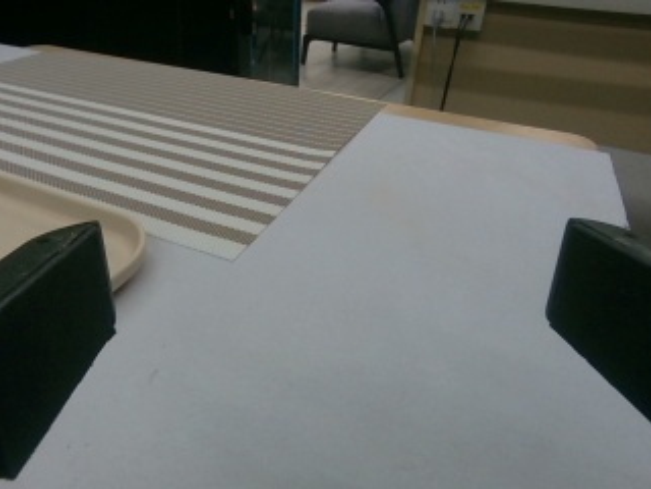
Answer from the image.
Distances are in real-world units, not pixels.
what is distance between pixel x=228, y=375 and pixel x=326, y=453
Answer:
about 4.7 cm
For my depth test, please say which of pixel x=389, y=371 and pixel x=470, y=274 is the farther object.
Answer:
pixel x=470, y=274
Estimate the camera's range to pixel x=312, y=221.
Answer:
about 26.0 cm
